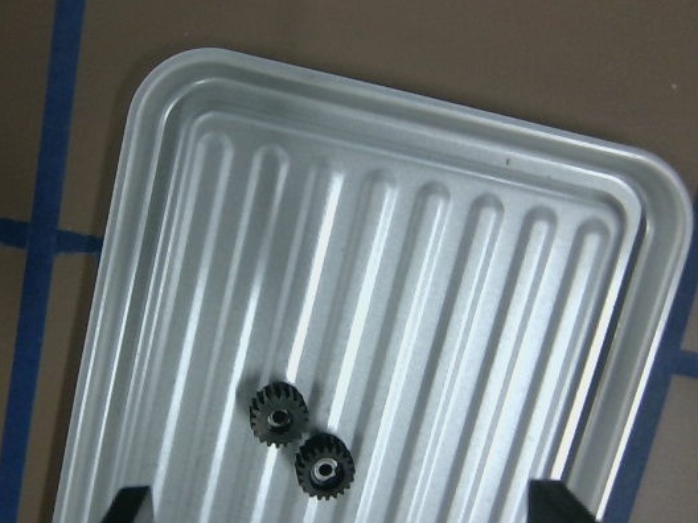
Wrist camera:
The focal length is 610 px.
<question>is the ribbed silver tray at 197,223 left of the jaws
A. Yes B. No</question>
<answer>A.</answer>
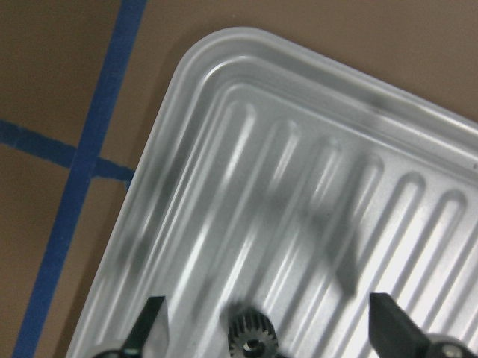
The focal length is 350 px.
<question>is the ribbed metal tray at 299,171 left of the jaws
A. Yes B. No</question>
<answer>B.</answer>
